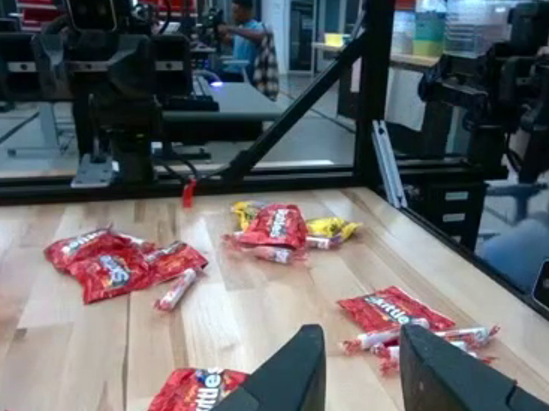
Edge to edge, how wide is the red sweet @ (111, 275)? roughly 6.0 cm
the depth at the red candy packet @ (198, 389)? roughly 32.4 cm
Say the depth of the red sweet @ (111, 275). roughly 45.7 cm
